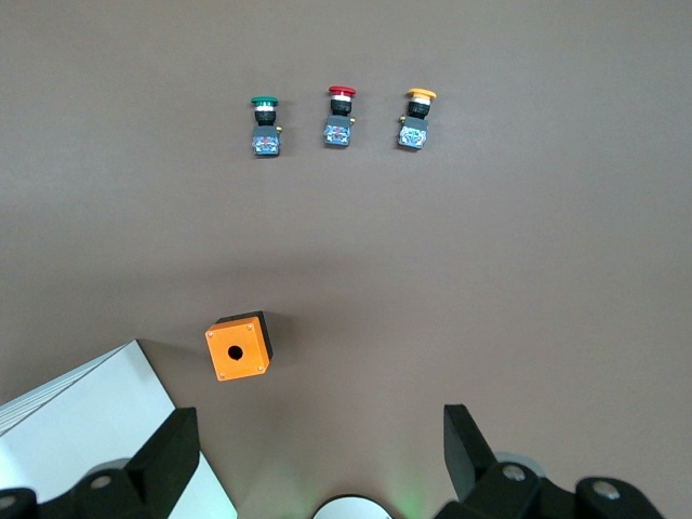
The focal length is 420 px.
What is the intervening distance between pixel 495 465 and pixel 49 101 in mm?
743

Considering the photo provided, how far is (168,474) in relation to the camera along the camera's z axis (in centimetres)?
12.5

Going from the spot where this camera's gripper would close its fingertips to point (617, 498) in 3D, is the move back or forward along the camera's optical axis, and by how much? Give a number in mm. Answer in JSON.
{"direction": "back", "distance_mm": 72}

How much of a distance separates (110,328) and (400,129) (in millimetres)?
547

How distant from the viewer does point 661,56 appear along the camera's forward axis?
0.57m

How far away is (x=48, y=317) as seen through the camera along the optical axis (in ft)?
2.17

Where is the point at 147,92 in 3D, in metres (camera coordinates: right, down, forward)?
(-0.290, -0.244, 0.599)

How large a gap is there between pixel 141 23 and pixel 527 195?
1.982 ft

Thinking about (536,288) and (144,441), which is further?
(536,288)

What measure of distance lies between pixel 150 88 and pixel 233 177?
6.73 inches

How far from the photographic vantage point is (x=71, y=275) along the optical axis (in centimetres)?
64.9

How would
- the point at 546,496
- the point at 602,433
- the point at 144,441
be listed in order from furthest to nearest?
the point at 602,433, the point at 144,441, the point at 546,496

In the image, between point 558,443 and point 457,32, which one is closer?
point 457,32

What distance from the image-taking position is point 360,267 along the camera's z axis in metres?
0.64

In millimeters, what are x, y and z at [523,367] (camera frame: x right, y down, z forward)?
(279, 169, 663)

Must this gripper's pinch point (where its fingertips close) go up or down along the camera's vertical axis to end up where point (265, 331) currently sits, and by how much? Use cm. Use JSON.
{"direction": "down", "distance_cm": 4.9}

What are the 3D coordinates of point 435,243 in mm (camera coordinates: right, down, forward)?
(130, -26, 630)

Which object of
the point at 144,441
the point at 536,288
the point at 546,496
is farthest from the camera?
the point at 536,288

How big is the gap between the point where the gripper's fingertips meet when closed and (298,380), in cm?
53.1

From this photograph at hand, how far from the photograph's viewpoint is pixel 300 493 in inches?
28.05

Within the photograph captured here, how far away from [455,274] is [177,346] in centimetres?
45.3

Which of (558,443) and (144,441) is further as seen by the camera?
(558,443)

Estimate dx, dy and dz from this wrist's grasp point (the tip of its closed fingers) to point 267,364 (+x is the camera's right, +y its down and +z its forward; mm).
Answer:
(-109, 94, 454)

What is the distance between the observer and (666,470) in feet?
2.27

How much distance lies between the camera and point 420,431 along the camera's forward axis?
2.252ft

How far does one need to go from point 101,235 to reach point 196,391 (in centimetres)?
28.9

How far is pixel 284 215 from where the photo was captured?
62.7 cm
